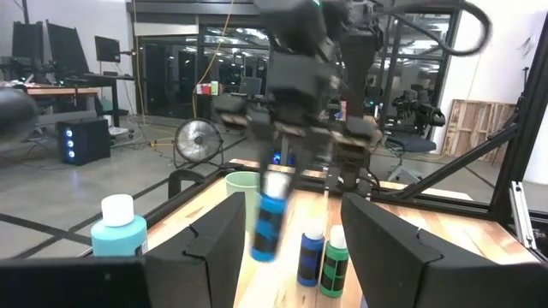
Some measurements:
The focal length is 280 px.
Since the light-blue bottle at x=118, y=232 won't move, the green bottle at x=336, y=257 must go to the left in the image to meet it.
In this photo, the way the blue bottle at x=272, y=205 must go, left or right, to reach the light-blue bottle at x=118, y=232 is left.
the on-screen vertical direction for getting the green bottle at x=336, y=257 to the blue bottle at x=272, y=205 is up
